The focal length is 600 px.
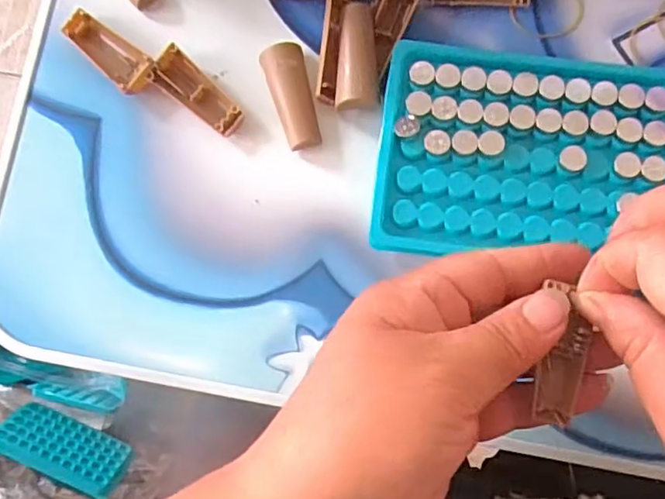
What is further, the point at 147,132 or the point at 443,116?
the point at 147,132

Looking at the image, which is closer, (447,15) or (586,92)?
(586,92)

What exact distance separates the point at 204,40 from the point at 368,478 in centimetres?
22.7

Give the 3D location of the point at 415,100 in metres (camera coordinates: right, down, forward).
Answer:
(0.037, -0.067, 0.270)

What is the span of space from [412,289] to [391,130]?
94 millimetres

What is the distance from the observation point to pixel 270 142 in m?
0.29

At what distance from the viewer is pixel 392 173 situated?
270 mm

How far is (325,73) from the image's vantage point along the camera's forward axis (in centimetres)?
28.4

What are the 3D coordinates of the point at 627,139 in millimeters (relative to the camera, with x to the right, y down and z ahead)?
(129, -48, 263)

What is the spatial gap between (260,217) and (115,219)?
0.229 ft

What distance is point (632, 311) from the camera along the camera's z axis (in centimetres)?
19.4

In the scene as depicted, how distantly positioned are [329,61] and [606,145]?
0.13 metres

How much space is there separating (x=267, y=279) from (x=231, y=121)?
78 millimetres

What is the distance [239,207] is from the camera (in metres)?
0.29

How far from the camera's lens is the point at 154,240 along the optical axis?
0.29m

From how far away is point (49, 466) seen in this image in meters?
0.59

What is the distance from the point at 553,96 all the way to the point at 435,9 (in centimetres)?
7.3

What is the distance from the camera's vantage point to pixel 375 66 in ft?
0.94

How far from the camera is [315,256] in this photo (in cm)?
28.2

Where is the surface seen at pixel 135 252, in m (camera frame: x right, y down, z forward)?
(-0.094, 0.001, 0.287)

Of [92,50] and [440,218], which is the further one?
[92,50]
